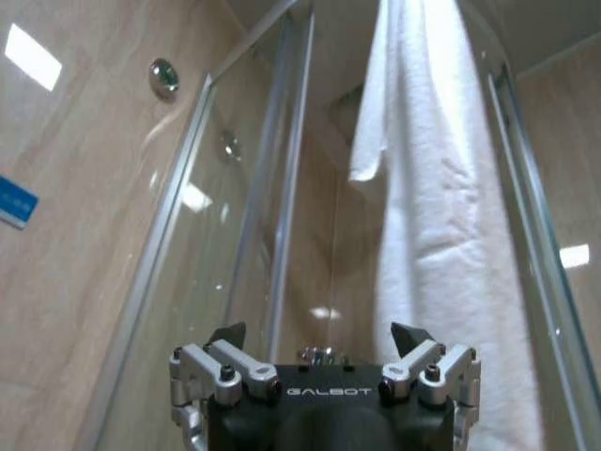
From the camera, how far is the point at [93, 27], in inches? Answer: Somewhere near 32.9 inches.
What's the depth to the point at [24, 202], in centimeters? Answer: Its depth is about 63.9 centimeters.
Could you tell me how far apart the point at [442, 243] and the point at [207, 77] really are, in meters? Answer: About 1.030 meters.
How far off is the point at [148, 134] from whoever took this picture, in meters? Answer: Estimated at 0.894 meters.
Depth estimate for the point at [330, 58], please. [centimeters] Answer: Roughly 122.8 centimeters from the viewpoint.
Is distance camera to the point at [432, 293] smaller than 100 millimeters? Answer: No.
